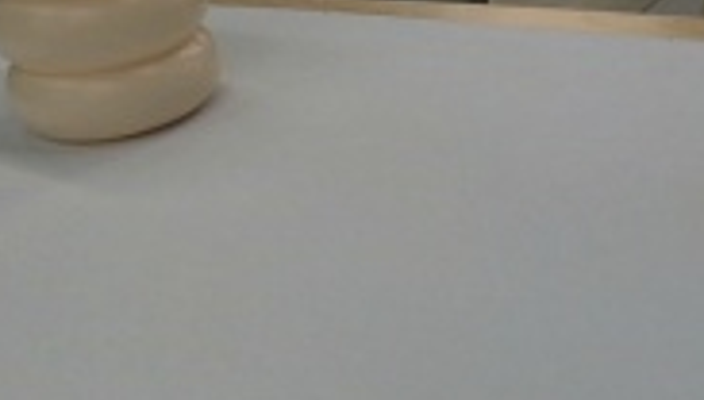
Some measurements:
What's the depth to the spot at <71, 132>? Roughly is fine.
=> Somewhere near 37 cm.
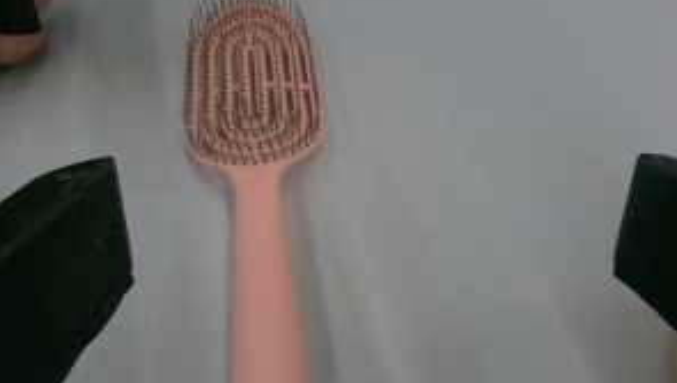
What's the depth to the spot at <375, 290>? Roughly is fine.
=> Somewhere near 22 cm.
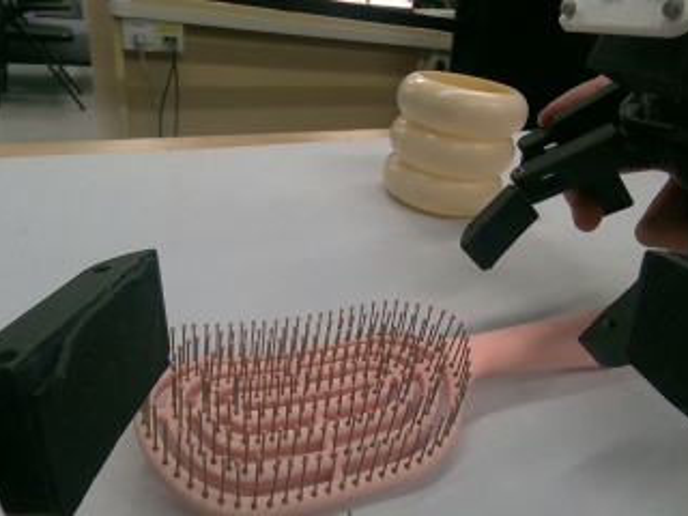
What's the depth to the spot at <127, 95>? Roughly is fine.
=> Somewhere near 145 cm.
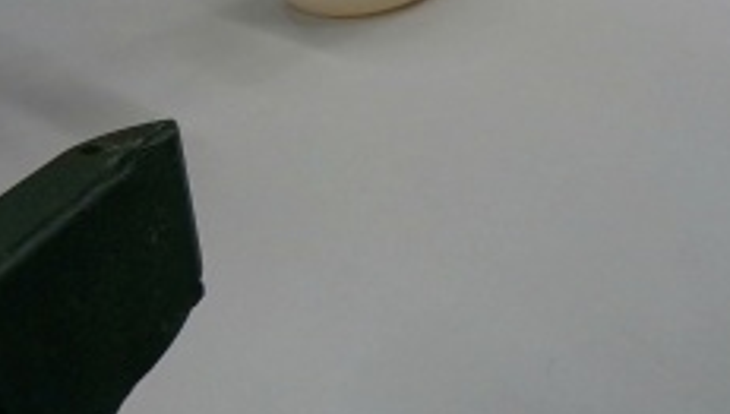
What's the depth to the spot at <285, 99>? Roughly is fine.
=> Somewhere near 32 cm.
